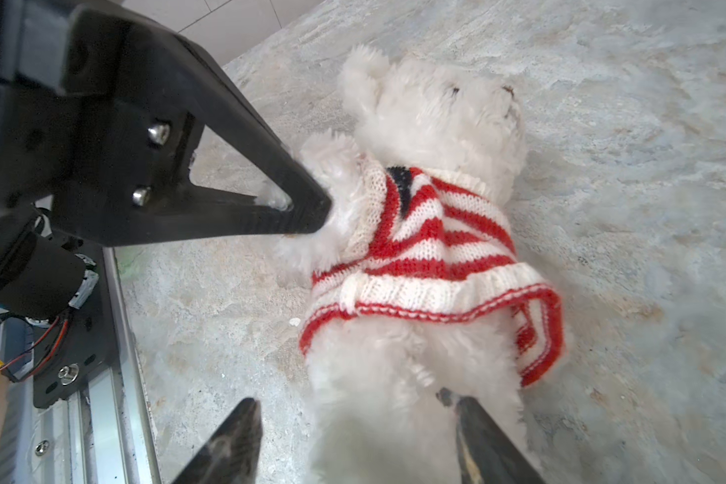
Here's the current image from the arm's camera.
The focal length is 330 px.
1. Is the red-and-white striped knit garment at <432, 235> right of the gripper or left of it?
right
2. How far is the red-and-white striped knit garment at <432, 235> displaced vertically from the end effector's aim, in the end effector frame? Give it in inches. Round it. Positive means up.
1
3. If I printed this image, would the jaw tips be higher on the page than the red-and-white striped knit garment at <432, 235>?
no
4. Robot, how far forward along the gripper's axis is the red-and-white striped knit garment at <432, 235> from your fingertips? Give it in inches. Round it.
2
